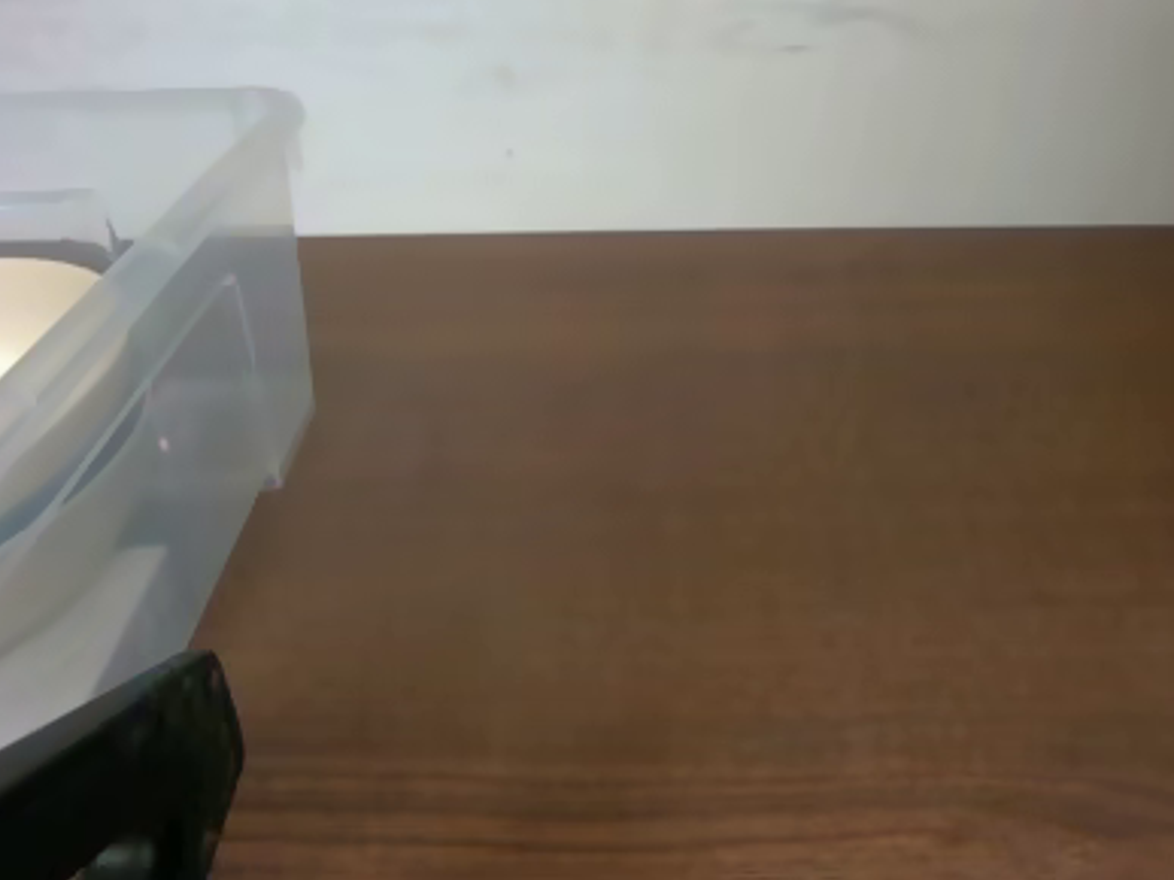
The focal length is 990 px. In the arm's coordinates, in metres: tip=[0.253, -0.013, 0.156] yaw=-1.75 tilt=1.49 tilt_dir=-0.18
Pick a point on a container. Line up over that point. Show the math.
Container: pixel (4, 584)
Spot straight below the gripper: below the picture
Gap right in the picture ≈ -0.157 m
Gap up in the picture ≈ 0.097 m
Picture right, in the arm's axes = (cos(yaw), sin(yaw)) = (cos(-1.75), sin(-1.75)) = (-0.178, -0.984)
Picture up, in the arm's axes = (-sin(yaw), cos(yaw)) = (0.984, -0.178)
Move = gap right × picture right + gap up × picture up = -0.157 × (-0.178, -0.984) + 0.097 × (0.984, -0.178) = (0.123, 0.137) m
Goal = tip + move = (0.253, -0.013) + (0.123, 0.137) = (0.376, 0.124) m
Distance to move = √(0.123² + 0.137²) = 0.184 m
Lined up before moving (within 0.02 m)? 0.184 ≥ 0.02, so no
